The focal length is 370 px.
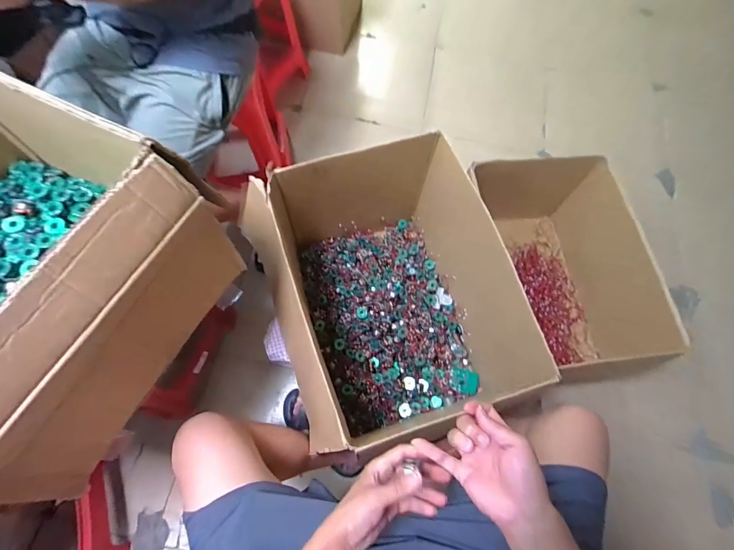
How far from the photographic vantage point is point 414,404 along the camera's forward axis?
1078mm

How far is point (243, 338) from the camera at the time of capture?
1171mm

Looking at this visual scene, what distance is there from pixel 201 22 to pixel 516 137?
1.37 meters

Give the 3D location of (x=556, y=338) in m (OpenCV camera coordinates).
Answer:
(0.611, 0.204, 1.198)

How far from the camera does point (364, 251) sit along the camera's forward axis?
1.25 metres

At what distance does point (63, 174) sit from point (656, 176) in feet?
6.24

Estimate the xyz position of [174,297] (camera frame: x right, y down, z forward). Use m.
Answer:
(-0.298, 0.035, 0.575)

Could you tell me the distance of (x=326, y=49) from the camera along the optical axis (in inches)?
61.70

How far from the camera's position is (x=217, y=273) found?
25.25 inches

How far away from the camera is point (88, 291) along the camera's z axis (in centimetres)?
44.8

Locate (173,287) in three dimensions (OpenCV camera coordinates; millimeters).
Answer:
(-292, 19, 562)

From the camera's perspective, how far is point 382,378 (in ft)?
3.55

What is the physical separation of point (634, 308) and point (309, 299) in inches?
39.12

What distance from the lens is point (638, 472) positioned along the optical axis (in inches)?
45.94

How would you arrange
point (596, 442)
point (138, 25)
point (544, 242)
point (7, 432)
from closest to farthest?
point (7, 432) → point (596, 442) → point (138, 25) → point (544, 242)

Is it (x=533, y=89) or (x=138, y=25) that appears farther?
(x=533, y=89)

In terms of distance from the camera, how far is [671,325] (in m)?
0.95

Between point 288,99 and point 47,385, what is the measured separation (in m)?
1.48

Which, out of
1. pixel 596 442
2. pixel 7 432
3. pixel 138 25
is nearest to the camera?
pixel 7 432

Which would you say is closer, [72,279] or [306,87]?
[72,279]

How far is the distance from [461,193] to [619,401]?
33.75 inches

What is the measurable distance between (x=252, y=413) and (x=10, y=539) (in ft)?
2.11

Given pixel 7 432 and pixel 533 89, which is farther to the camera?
pixel 533 89
